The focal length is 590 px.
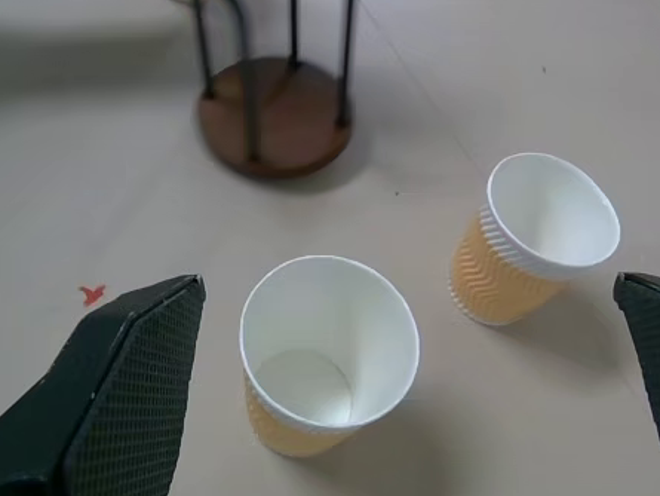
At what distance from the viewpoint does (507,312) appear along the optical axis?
1.087ft

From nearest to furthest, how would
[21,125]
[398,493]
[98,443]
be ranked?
[98,443] < [398,493] < [21,125]

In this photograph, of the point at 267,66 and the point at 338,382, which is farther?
the point at 267,66

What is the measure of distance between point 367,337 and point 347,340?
16 mm

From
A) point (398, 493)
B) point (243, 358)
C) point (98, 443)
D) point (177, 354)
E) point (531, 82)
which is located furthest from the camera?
point (531, 82)

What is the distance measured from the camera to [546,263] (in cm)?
28.3

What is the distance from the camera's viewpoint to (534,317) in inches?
14.14

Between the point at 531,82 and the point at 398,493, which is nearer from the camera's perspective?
the point at 398,493

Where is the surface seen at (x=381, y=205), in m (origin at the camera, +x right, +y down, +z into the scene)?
(0.034, -0.027, 0.380)

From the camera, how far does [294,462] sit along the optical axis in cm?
28.2

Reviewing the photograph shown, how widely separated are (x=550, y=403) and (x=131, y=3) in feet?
1.296

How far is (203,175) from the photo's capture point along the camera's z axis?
1.186ft

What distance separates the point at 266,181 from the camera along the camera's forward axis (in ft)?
1.211

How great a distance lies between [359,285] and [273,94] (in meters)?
0.193

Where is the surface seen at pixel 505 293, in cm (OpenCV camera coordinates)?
(9.5, 2.5, 31.5)

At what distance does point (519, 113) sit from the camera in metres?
0.465

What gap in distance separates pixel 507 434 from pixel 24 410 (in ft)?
0.955

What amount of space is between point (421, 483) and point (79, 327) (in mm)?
248

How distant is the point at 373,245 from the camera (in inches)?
14.22

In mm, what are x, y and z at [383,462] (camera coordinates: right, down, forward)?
(26, 106, 290)

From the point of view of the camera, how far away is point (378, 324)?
0.267 metres

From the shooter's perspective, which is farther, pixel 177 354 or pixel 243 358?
pixel 243 358
